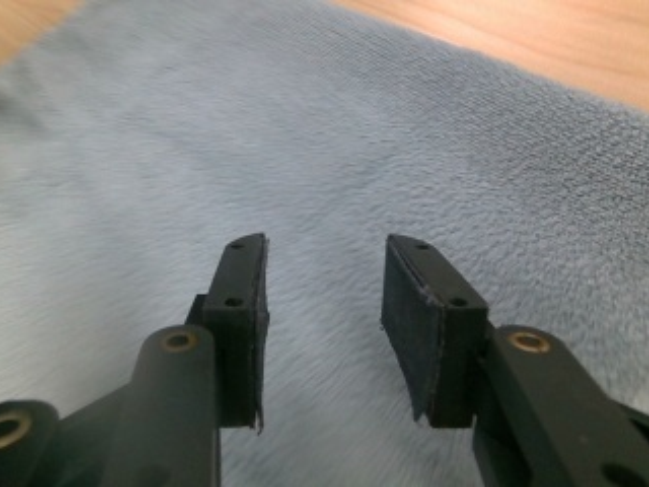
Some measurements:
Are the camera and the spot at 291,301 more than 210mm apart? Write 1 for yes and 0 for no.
0
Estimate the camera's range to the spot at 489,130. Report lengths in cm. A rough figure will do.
It's 18cm away.
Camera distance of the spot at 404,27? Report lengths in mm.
Around 230mm.
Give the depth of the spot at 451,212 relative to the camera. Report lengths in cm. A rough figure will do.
Approximately 17cm.
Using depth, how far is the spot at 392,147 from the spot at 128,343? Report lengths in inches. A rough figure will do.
Around 5in.
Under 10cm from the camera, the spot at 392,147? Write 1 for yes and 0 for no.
0
